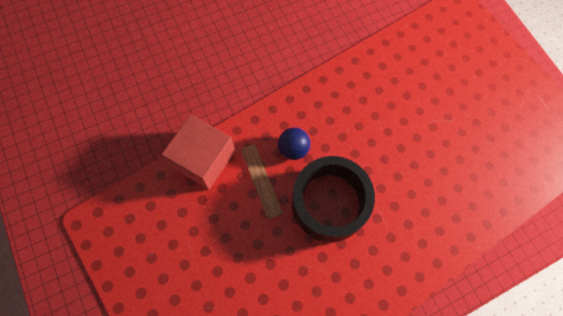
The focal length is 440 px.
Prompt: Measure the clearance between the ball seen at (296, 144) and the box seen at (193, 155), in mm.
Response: around 56 mm

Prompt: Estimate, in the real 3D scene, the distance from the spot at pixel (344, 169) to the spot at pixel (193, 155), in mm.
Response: around 183 mm

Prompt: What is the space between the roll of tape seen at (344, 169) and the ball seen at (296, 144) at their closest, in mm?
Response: around 17 mm

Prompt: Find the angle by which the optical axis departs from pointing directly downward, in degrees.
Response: around 18°

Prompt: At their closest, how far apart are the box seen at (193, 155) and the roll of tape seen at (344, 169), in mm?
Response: around 93 mm

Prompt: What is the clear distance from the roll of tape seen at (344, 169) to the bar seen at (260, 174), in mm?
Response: around 13 mm

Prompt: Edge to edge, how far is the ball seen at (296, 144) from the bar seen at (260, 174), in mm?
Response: around 28 mm

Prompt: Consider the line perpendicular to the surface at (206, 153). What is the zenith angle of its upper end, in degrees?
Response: around 0°

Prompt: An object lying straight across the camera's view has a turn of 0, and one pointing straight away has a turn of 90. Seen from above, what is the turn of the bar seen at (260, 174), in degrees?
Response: around 68°

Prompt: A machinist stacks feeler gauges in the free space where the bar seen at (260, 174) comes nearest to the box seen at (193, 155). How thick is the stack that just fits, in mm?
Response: around 8 mm

